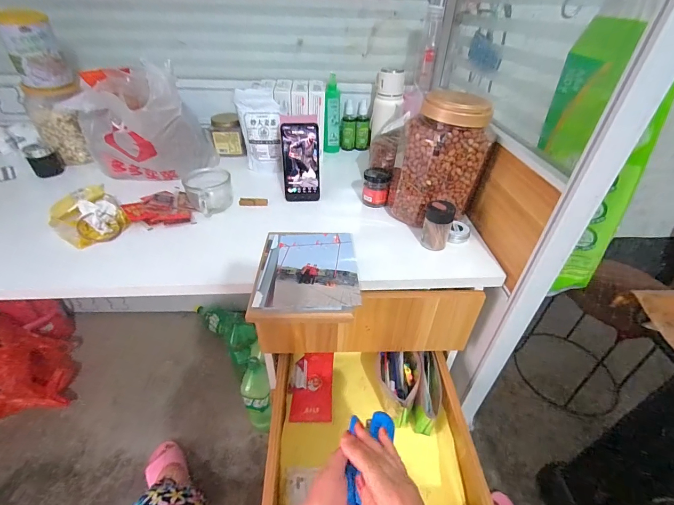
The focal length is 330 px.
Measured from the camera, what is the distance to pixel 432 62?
86.8cm

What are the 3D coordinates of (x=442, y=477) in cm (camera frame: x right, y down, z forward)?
(19.4, 41.5, 60.2)

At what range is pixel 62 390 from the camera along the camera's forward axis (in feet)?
3.644

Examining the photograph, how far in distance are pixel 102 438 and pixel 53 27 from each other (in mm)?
1134

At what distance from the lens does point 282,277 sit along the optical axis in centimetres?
51.2

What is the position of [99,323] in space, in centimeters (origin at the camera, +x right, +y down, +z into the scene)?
(-95.4, 28.4, 131.8)

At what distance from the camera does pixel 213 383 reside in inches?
47.65

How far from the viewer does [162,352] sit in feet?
4.260

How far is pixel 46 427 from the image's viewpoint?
1.036 meters

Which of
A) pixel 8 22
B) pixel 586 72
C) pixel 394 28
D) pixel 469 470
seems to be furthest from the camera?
pixel 394 28

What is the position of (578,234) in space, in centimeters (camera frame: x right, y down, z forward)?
(33.0, -2.5, 44.8)

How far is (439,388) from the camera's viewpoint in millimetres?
657

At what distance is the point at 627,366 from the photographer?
1.196m

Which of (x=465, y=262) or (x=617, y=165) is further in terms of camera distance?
(x=465, y=262)

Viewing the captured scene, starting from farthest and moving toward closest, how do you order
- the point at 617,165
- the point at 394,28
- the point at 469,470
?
the point at 394,28
the point at 469,470
the point at 617,165

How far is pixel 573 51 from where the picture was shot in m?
0.439

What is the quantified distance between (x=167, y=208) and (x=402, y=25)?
769 millimetres

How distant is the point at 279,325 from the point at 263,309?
12.7cm

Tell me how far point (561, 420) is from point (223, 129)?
4.781 feet

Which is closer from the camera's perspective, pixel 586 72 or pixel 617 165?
pixel 617 165

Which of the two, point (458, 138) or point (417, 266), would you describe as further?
point (417, 266)

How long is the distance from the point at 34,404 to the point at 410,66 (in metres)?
1.570

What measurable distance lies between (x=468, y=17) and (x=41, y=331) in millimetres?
1664
